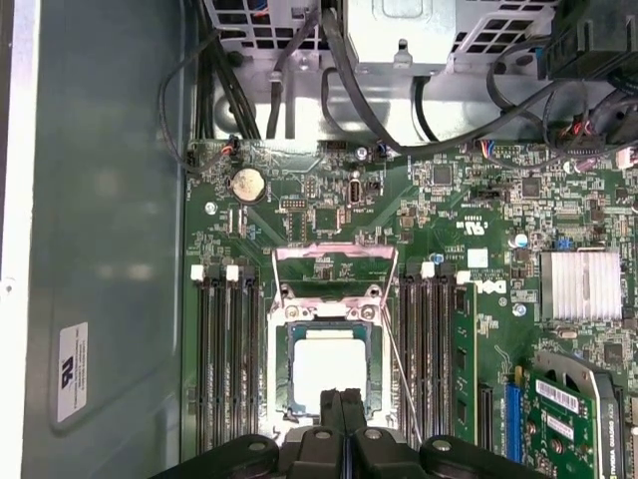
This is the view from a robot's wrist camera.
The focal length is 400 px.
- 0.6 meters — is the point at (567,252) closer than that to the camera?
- yes
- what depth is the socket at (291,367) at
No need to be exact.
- Roughly 0.24 meters from the viewpoint.
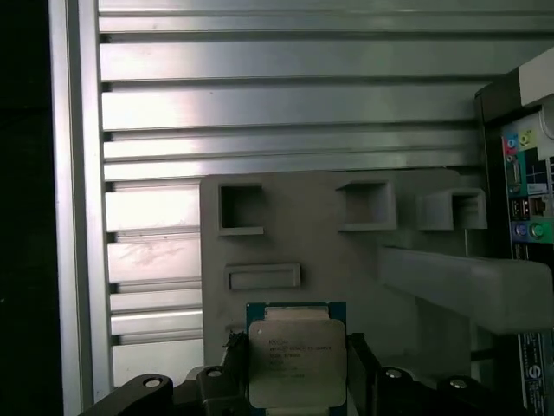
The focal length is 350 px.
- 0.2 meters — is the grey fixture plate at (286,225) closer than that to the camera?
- no
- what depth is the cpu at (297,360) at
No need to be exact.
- Roughly 0.15 meters from the viewpoint.
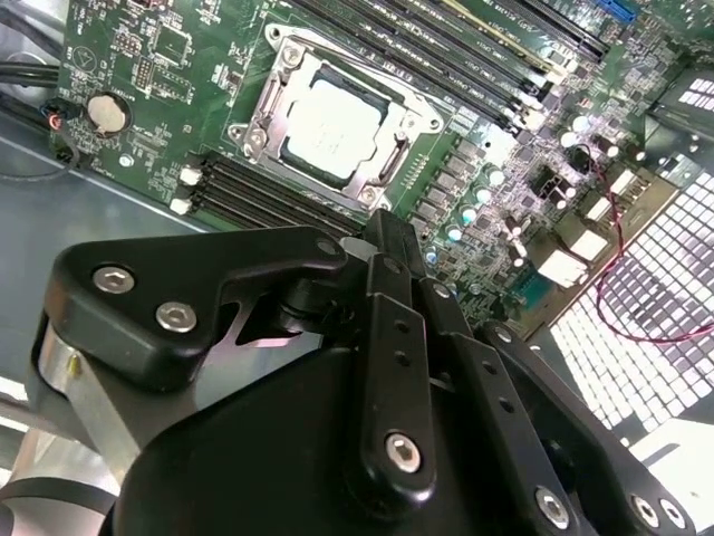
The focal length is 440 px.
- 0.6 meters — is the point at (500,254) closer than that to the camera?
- yes
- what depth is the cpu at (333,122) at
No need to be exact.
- Roughly 0.23 meters from the viewpoint.
